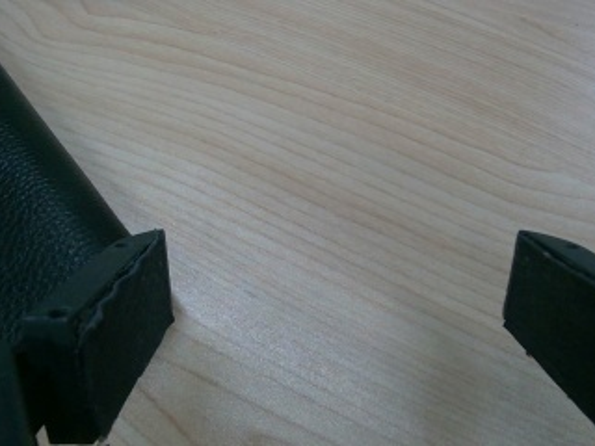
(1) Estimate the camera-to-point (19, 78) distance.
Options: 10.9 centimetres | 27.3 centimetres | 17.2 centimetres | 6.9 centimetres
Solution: 17.2 centimetres
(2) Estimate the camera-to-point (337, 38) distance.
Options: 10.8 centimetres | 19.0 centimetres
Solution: 19.0 centimetres
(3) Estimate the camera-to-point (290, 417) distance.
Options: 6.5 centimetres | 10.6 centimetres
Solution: 10.6 centimetres
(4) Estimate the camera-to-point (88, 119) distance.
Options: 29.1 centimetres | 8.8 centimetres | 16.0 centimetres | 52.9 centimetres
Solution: 16.0 centimetres
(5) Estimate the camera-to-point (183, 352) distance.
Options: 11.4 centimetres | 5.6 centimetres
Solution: 11.4 centimetres
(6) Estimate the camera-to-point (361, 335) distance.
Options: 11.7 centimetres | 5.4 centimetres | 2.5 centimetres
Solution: 11.7 centimetres
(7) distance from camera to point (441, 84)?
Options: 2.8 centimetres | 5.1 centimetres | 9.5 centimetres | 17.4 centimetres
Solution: 17.4 centimetres
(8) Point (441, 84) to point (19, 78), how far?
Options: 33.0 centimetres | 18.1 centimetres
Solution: 18.1 centimetres
